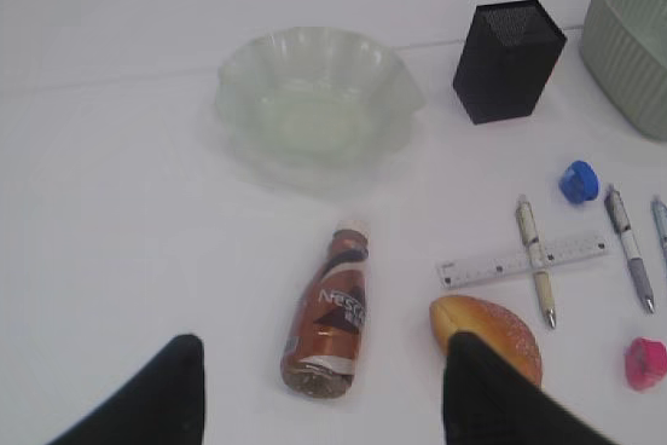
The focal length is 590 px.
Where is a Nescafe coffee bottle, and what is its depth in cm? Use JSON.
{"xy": [325, 336], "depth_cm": 45.6}
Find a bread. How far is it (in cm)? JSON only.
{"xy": [486, 318], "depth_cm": 47.1}
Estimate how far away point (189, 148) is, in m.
0.641
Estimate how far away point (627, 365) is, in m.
0.513
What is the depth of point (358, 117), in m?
0.671
